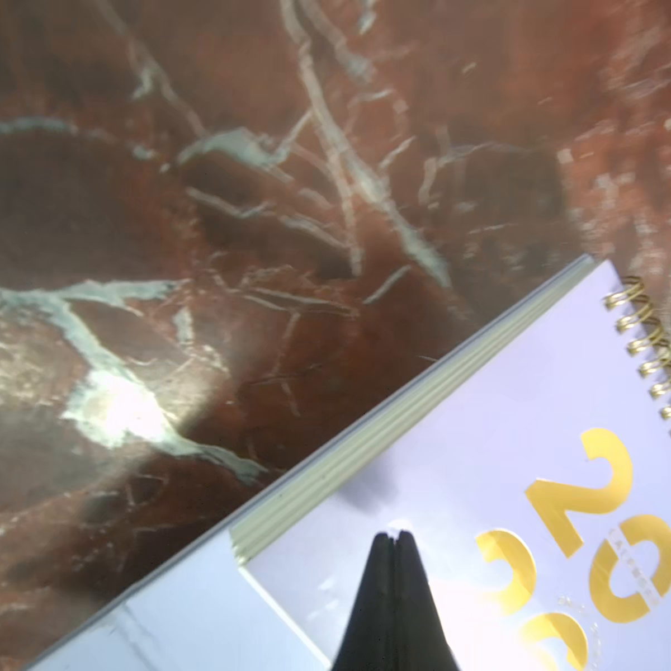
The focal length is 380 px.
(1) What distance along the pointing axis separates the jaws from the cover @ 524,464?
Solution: Around 18mm forward.
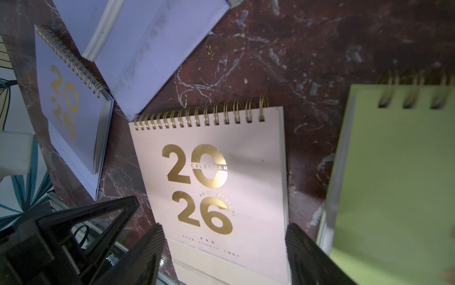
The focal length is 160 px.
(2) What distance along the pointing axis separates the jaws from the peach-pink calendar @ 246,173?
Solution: Around 34mm forward.
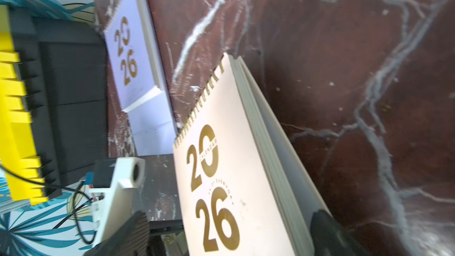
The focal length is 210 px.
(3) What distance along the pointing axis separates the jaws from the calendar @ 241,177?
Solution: Around 28mm forward.
